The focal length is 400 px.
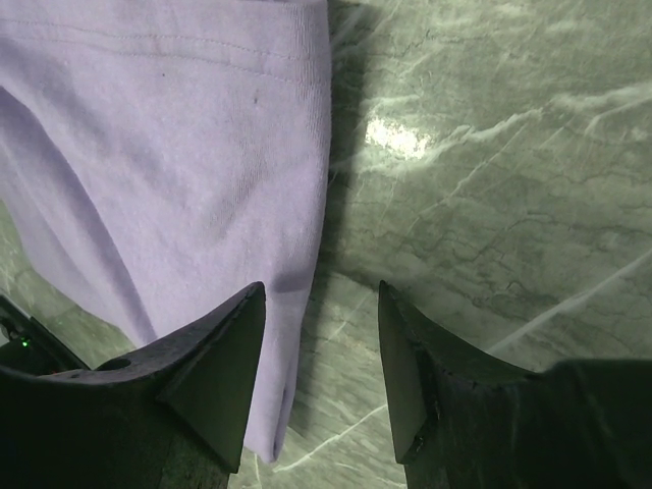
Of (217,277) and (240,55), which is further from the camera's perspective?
(217,277)

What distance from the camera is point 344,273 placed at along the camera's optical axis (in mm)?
159

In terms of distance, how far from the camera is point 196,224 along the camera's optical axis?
0.558ft

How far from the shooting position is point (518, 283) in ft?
0.395

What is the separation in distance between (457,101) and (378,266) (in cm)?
6.4

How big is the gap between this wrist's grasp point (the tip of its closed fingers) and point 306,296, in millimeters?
15

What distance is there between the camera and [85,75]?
6.71 inches

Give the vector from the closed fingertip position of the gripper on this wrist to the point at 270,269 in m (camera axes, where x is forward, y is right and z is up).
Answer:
(0.009, -0.020, 0.008)

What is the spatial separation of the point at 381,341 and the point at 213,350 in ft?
0.205

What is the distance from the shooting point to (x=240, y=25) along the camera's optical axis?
4.62 inches

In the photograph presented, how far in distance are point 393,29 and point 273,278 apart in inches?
3.84

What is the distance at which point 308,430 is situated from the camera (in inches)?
9.00

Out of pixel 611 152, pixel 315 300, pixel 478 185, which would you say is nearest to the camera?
pixel 611 152

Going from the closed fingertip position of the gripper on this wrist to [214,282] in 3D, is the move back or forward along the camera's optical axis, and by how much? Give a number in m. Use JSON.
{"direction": "forward", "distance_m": 0.032}

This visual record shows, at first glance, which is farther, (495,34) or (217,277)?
(217,277)

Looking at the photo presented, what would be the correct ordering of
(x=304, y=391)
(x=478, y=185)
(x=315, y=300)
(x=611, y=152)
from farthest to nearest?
1. (x=304, y=391)
2. (x=315, y=300)
3. (x=478, y=185)
4. (x=611, y=152)

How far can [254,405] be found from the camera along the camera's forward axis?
0.203 meters

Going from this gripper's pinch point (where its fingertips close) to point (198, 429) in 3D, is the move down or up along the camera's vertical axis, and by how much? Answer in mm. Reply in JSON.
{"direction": "down", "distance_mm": 19}

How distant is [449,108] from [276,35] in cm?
5.3

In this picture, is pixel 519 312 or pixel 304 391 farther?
pixel 304 391

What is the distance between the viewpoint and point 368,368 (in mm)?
176

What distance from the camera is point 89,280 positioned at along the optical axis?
248mm

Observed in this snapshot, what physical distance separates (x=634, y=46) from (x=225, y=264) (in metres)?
0.149

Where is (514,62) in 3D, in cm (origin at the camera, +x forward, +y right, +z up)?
(9.6, 4.4, 4.4)

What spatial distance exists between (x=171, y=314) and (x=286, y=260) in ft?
0.311

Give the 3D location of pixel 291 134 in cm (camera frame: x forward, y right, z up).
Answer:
(12.8, -1.3, 3.4)

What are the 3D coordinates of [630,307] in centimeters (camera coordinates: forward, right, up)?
(10.6, 7.9, -1.7)
